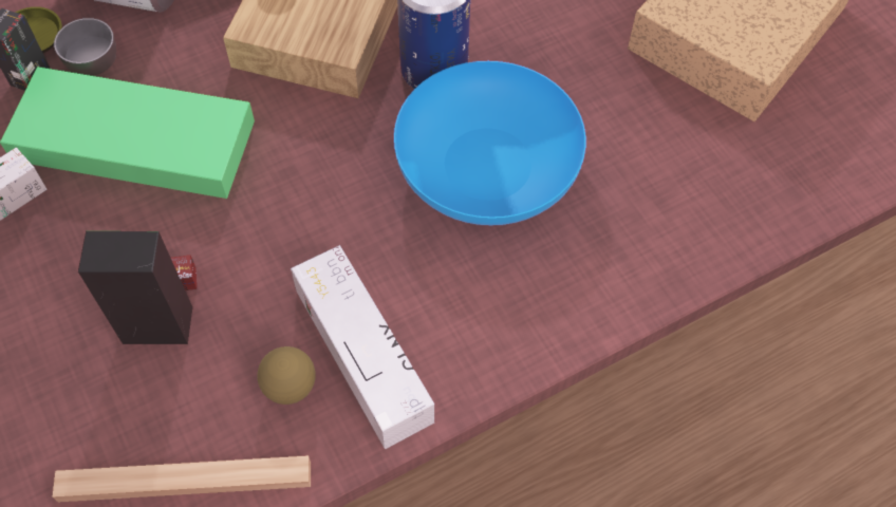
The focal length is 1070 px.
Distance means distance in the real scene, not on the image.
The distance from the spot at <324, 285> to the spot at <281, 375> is 3.4 inches.
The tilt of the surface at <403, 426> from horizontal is 89 degrees.
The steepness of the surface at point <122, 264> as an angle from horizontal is 0 degrees.
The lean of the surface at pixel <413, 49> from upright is 0 degrees.
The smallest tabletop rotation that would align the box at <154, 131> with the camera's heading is 80 degrees.
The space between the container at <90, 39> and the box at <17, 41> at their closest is 0.5 inches.
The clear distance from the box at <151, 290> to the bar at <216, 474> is 4.3 inches.
